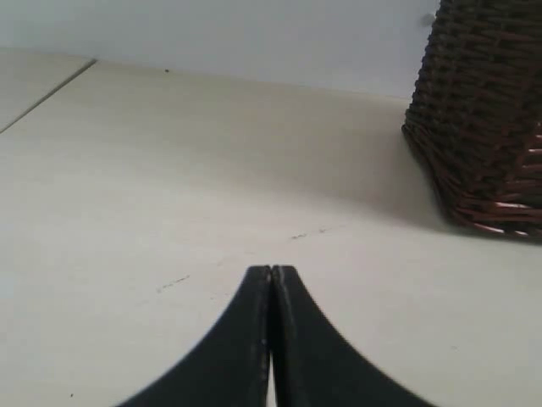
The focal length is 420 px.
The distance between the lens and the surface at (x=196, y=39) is 65 centimetres.
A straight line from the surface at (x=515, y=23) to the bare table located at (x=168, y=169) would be 35 centimetres long.
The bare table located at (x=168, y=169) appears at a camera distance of 46 centimetres.
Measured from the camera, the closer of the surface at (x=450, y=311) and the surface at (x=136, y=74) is the surface at (x=450, y=311).
